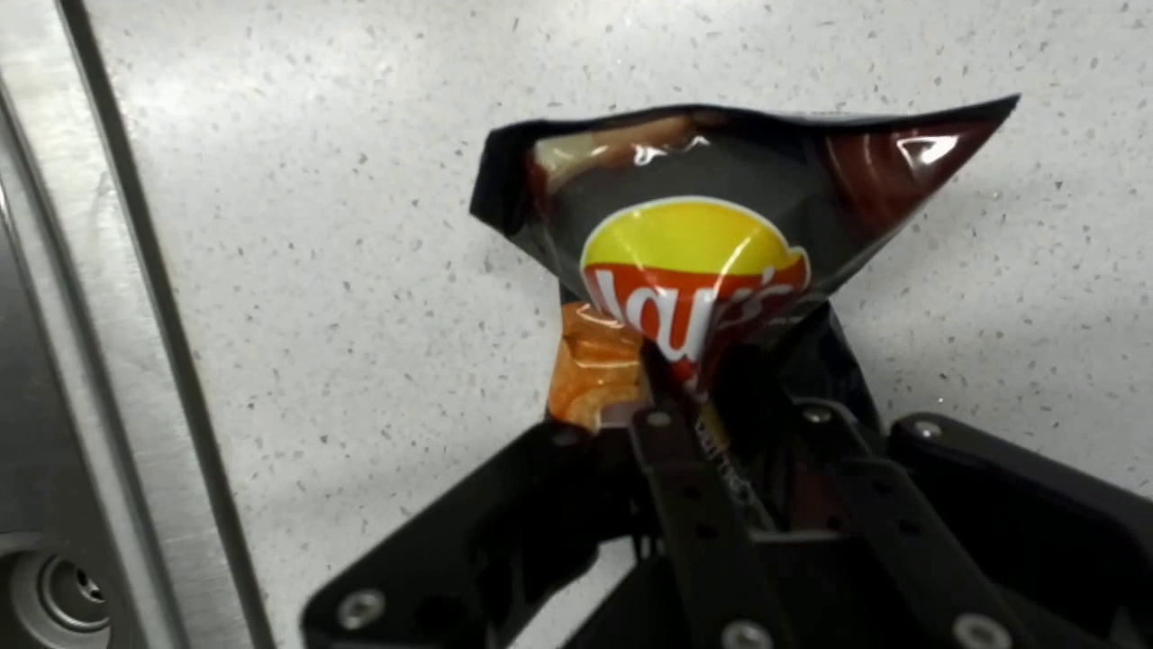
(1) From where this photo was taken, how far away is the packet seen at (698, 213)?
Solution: 134 mm
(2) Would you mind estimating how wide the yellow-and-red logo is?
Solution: 38 mm
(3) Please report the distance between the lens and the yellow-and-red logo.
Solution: 133 mm
